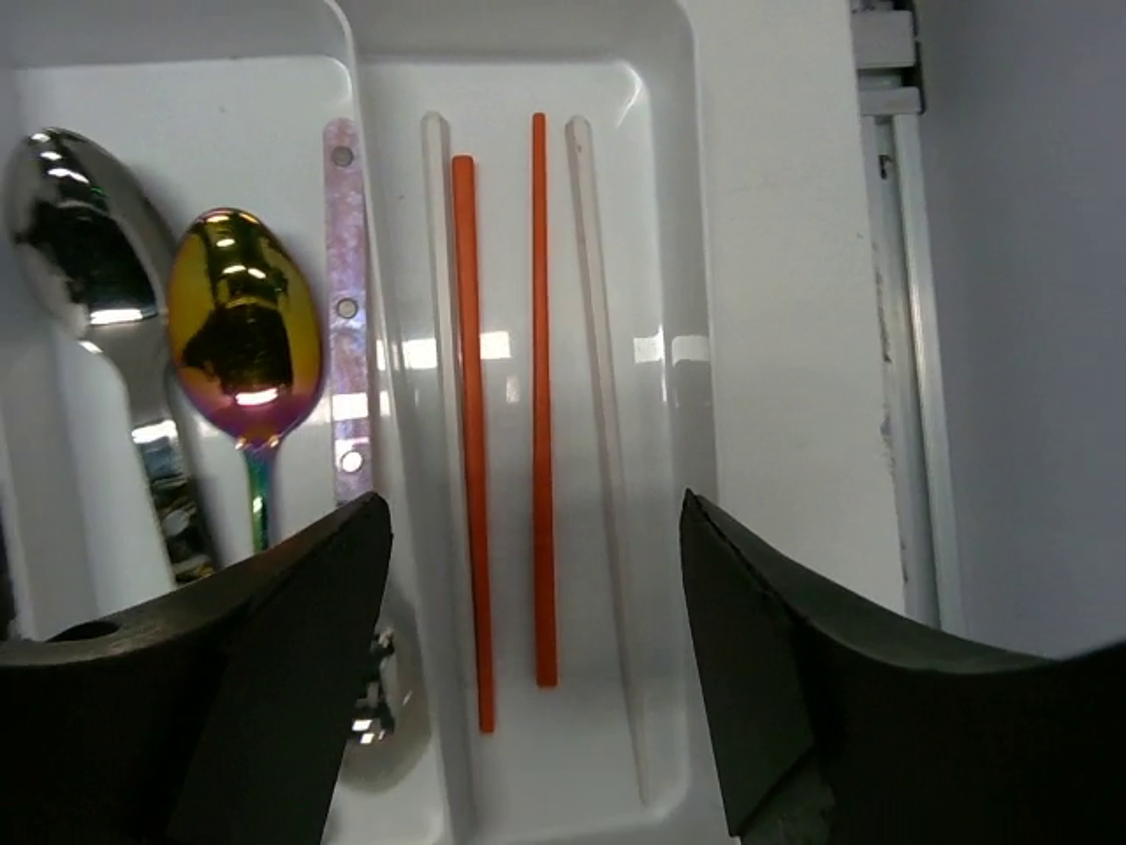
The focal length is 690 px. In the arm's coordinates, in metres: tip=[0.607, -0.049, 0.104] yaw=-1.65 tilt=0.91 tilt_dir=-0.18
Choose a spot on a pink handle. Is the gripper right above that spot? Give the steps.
Pink handle: at (347, 300)
Going straight down, the gripper lands at: (512, 486)
Error right in the picture ≈ -0.052 m
Error up in the picture ≈ 0.057 m
Picture right, in the arm's axes = (cos(yaw), sin(yaw)) = (cos(-1.65), sin(-1.65)) = (-0.079, -0.997)
Picture up, in the arm's axes = (-sin(yaw), cos(yaw)) = (0.997, -0.079)
Move = error right * picture right + error up * picture up = -0.052 * (-0.079, -0.997) + 0.057 * (0.997, -0.079) = (0.061, 0.047) m
Target = tip + move = (0.607, -0.049) + (0.061, 0.047) = (0.668, -0.002) m
Length of the move = sqrt(0.061^2 + 0.047^2) = 0.077 m
Lined up (within 0.02 m)? 0.077 >= 0.02, so no
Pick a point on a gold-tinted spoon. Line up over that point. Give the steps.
Gold-tinted spoon: at (248, 337)
Going straight down, the gripper lands at: (512, 486)
Error right in the picture ≈ -0.075 m
Error up in the picture ≈ 0.042 m
Picture right, in the arm's axes = (cos(yaw), sin(yaw)) = (cos(-1.65), sin(-1.65)) = (-0.079, -0.997)
Picture up, in the arm's axes = (-sin(yaw), cos(yaw)) = (0.997, -0.079)
Move = error right * picture right + error up * picture up = -0.075 * (-0.079, -0.997) + 0.042 * (0.997, -0.079) = (0.048, 0.071) m
Target = tip + move = (0.607, -0.049) + (0.048, 0.071) = (0.655, 0.022) m
Length of the move = sqrt(0.048^2 + 0.071^2) = 0.086 m
Already lined up (within 0.02 m)? 0.086 >= 0.02, so no
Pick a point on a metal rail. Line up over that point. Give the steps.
Metal rail: at (898, 264)
Going straight down, the gripper lands at: (512, 486)
Error right in the picture ≈ 0.155 m
Error up in the picture ≈ 0.088 m
Picture right, in the arm's axes = (cos(yaw), sin(yaw)) = (cos(-1.65), sin(-1.65)) = (-0.079, -0.997)
Picture up, in the arm's axes = (-sin(yaw), cos(yaw)) = (0.997, -0.079)
Move = error right * picture right + error up * picture up = 0.155 * (-0.079, -0.997) + 0.088 * (0.997, -0.079) = (0.075, -0.161) m
Target = tip + move = (0.607, -0.049) + (0.075, -0.161) = (0.682, -0.210) m
Length of the move = sqrt(0.075^2 + (-0.161)^2) = 0.178 m
Already lined up (within 0.02 m)? 0.178 >= 0.02, so no
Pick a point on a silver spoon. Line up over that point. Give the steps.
Silver spoon: at (80, 231)
Going straight down, the gripper lands at: (512, 486)
Error right in the picture ≈ -0.118 m
Error up in the picture ≈ 0.070 m
Picture right, in the arm's axes = (cos(yaw), sin(yaw)) = (cos(-1.65), sin(-1.65)) = (-0.079, -0.997)
Picture up, in the arm's axes = (-sin(yaw), cos(yaw)) = (0.997, -0.079)
Move = error right * picture right + error up * picture up = -0.118 * (-0.079, -0.997) + 0.070 * (0.997, -0.079) = (0.079, 0.112) m
Target = tip + move = (0.607, -0.049) + (0.079, 0.112) = (0.686, 0.063) m
Length of the move = sqrt(0.079^2 + 0.112^2) = 0.137 m
Already lined up (within 0.02 m)? 0.137 >= 0.02, so no
